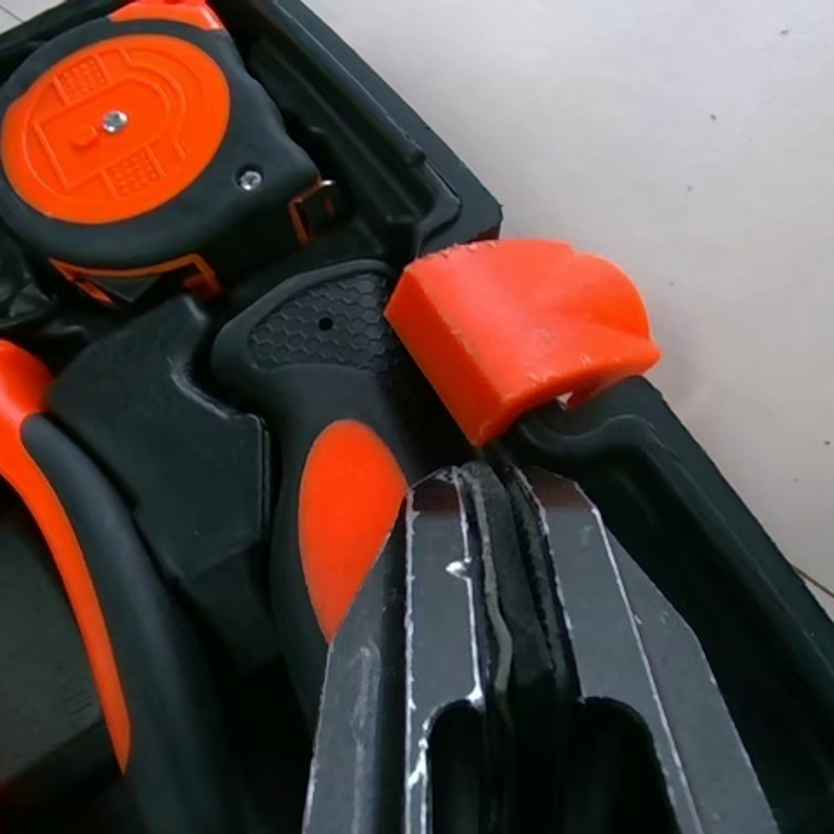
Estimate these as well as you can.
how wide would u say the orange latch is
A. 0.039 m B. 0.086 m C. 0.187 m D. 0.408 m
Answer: A.
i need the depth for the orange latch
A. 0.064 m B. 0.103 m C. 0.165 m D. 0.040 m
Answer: B.
